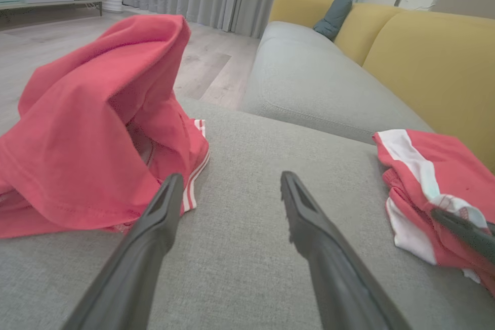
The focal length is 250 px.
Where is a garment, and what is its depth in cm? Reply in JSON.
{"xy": [105, 135], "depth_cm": 14.7}
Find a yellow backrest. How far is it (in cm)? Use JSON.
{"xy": [465, 66], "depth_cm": 71.4}
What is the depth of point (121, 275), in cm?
6.2
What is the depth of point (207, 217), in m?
0.233
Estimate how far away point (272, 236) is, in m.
0.229
